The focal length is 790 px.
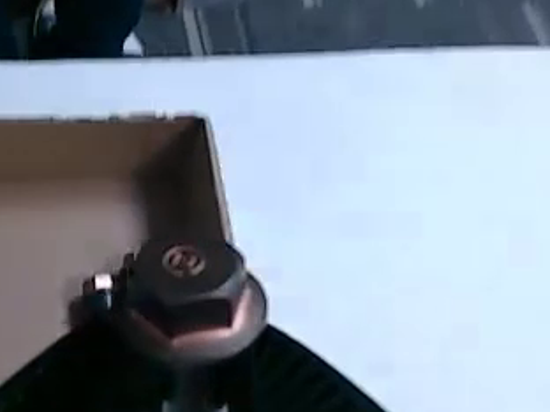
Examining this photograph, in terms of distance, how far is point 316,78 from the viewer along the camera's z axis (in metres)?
0.525

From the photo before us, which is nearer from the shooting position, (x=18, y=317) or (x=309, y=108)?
(x=18, y=317)

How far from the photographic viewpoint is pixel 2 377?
37.3 centimetres

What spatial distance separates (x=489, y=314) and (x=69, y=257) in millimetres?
234

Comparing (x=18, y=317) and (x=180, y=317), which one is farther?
(x=18, y=317)

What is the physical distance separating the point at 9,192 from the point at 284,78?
191 millimetres

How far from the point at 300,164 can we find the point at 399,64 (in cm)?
11.8

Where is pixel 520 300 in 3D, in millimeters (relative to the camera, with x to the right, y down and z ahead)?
(140, 54, 464)

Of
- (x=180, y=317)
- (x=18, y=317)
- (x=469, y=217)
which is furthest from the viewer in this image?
(x=469, y=217)

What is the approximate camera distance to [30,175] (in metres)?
0.437

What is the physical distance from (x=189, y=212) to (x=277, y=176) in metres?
0.063

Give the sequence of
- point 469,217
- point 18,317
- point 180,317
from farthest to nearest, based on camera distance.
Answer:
point 469,217
point 18,317
point 180,317

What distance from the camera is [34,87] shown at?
0.471m

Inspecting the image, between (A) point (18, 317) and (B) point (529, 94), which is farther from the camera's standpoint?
(B) point (529, 94)

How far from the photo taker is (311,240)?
0.458 meters

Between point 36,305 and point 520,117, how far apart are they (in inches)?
13.34

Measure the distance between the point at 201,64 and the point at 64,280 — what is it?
0.176 metres

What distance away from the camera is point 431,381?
42.3 cm

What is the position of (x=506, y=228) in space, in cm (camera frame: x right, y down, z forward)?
(14.0, 1.3, 49.1)

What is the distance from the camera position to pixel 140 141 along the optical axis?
436mm

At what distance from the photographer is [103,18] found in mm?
1192

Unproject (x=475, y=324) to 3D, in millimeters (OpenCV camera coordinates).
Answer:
(110, 66, 449)

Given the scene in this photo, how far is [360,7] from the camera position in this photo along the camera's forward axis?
1.580m
